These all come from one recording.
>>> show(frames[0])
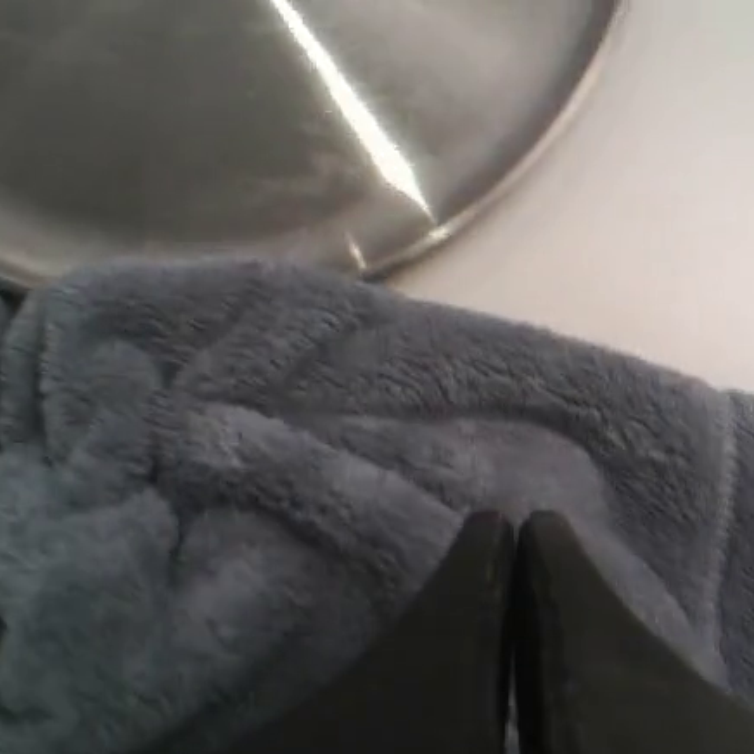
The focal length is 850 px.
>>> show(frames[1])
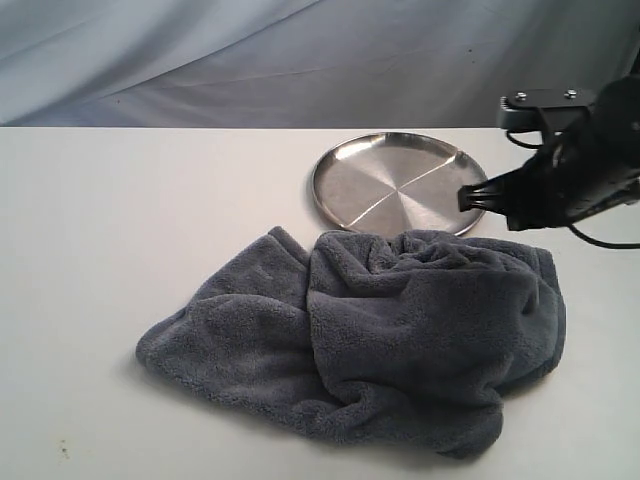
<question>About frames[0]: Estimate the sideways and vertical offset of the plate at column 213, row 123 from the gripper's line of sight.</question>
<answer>81 mm to the left, 57 mm up</answer>
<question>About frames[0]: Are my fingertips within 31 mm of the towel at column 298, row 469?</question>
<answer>nope</answer>
